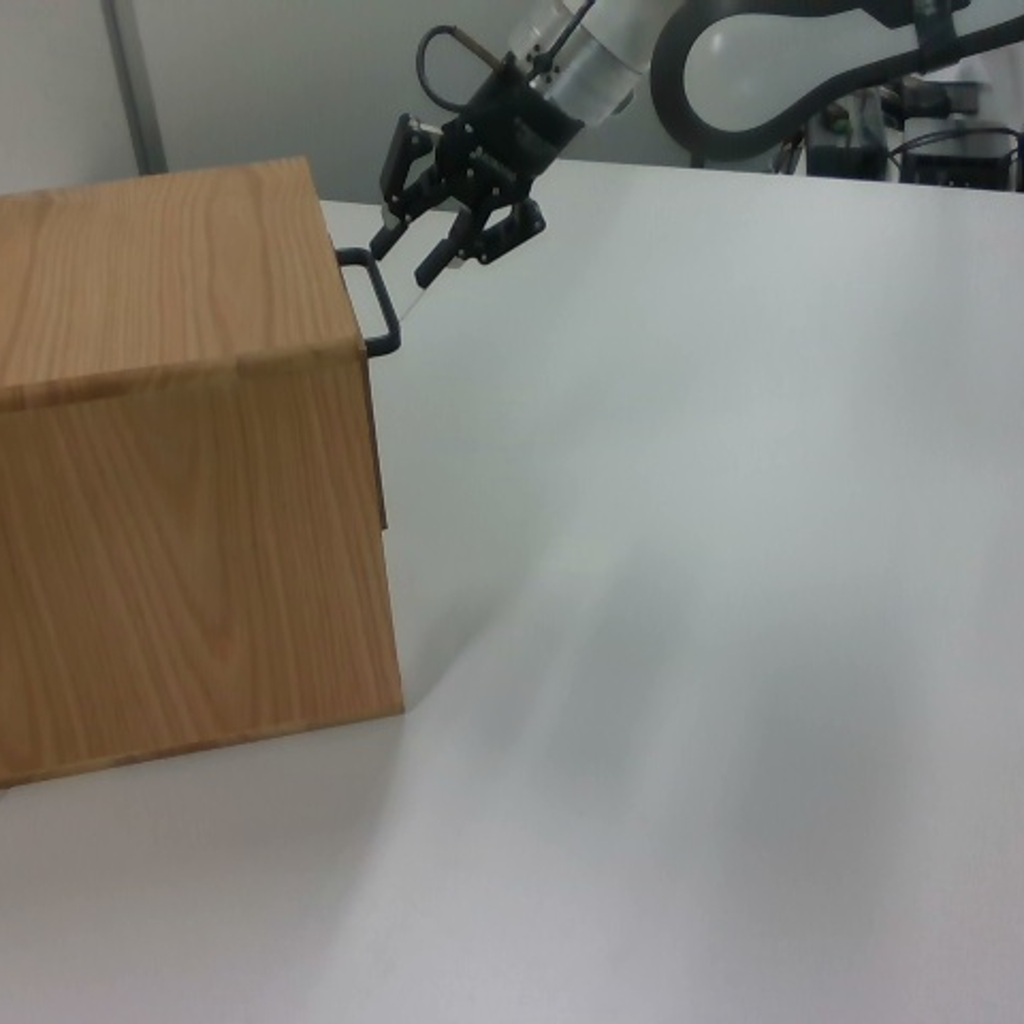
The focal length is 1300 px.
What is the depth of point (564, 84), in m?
0.88
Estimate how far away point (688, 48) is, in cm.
77.6
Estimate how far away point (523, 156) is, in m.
0.92
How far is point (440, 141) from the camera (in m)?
0.93
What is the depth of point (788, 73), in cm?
76.6
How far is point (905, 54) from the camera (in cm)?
76.2
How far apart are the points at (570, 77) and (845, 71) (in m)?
0.19
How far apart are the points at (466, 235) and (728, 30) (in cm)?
27.8
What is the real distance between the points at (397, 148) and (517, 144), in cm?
8.9
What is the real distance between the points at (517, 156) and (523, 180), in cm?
4.5
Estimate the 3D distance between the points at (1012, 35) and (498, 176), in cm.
35.4
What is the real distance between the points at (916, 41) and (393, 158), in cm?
36.3
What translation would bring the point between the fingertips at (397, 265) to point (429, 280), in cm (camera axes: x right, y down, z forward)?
2.5, 1.1, 0.1
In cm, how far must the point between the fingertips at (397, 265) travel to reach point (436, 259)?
3.0
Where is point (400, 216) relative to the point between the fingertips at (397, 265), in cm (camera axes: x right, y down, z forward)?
0.4, -2.8, -4.4
